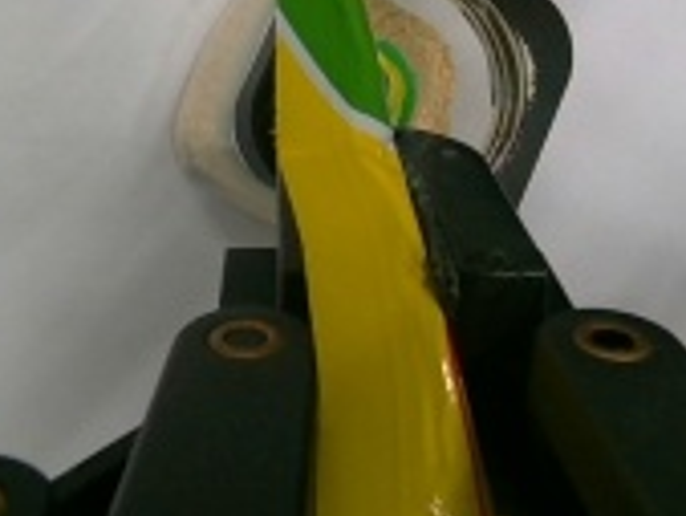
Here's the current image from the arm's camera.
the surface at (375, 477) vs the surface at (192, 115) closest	surface at (375, 477)
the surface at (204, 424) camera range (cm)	6.6
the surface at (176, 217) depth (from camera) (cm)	26.9
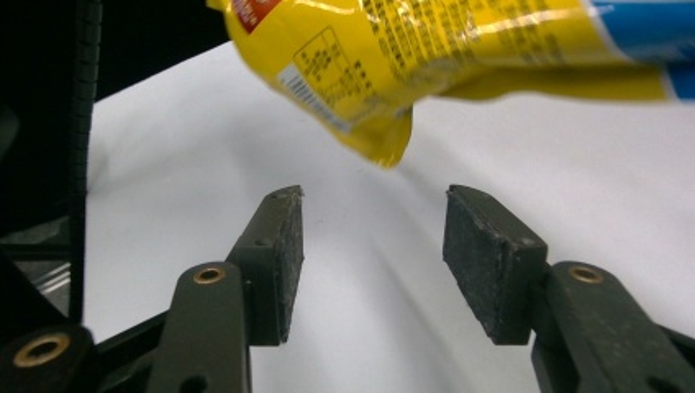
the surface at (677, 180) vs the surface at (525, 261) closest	surface at (525, 261)
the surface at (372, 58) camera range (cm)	9.8
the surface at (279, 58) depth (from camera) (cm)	11.1
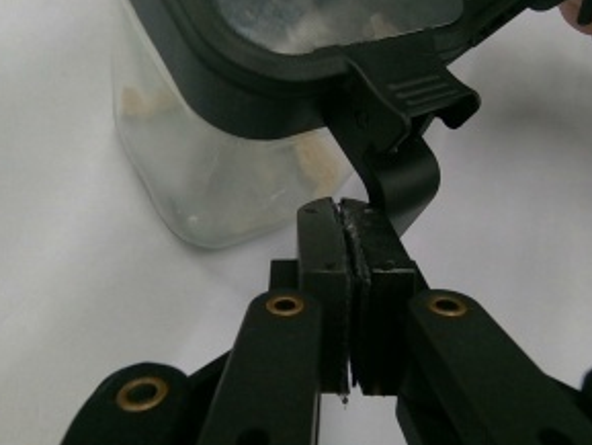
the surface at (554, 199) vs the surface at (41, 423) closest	surface at (41, 423)
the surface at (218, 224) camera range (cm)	15.9
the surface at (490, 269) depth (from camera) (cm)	19.3
